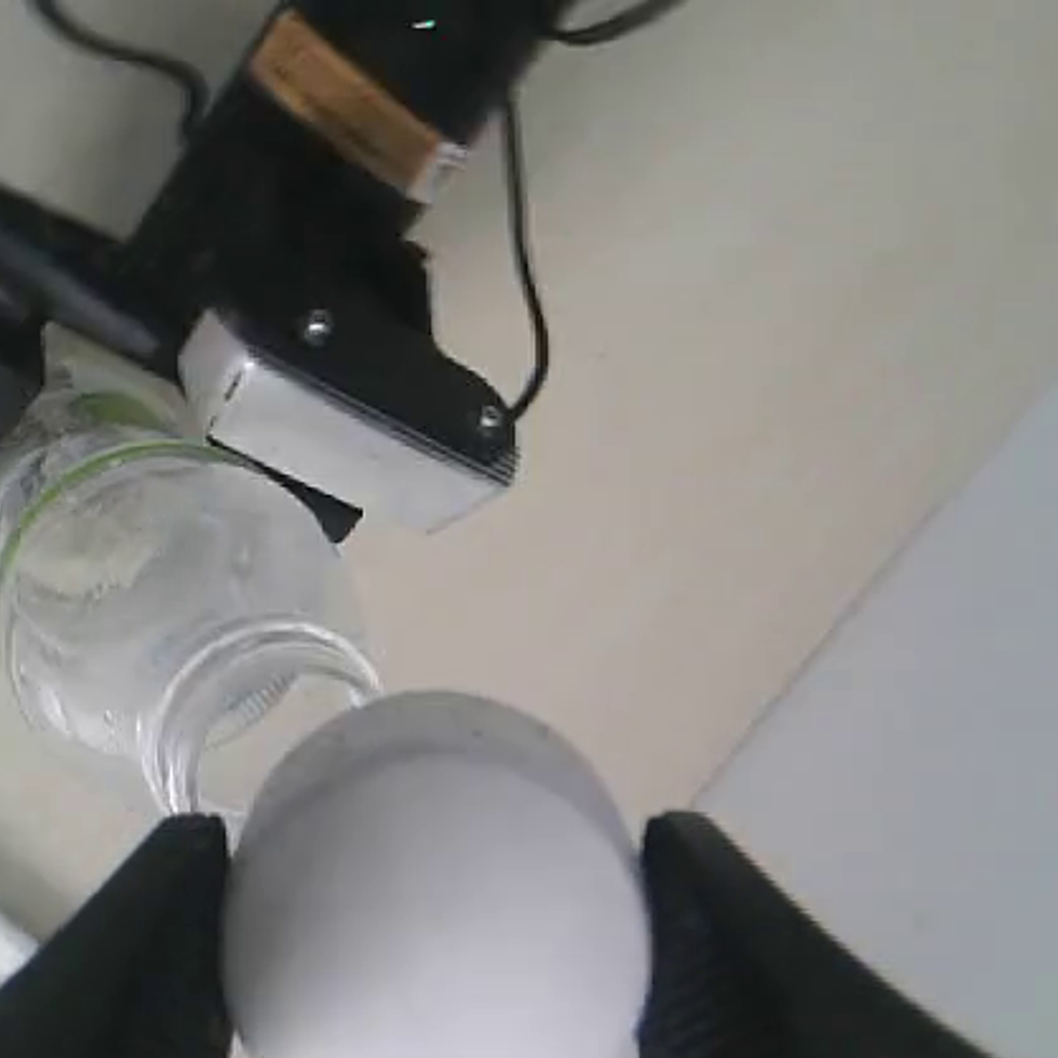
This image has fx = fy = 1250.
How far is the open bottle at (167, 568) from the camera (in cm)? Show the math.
Real span ~ 6.5 cm
Edges: (36, 724), (255, 464)
Span in pixels = sqrt((255 - 36)**2 + (724 - 464)**2) = 340 px
Depth = focal length * real span / span in pixels = 1250 * 6.5 / 340 = 23.9 cm
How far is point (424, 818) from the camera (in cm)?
10.0
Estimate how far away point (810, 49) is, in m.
0.508
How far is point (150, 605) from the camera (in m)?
0.222
